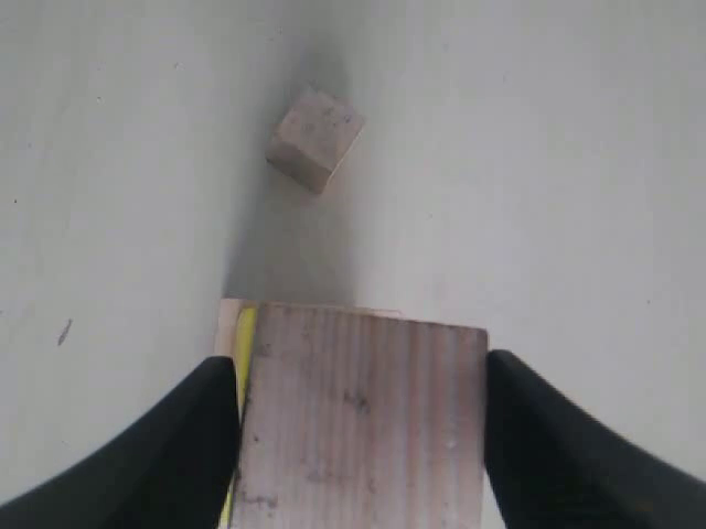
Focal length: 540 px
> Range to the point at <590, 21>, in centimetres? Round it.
About 43 centimetres.
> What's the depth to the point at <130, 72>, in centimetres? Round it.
About 33 centimetres.
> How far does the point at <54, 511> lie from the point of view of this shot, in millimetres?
About 64 millimetres.
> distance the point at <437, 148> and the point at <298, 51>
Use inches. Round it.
About 4 inches.
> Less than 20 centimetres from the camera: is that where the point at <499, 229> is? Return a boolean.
False
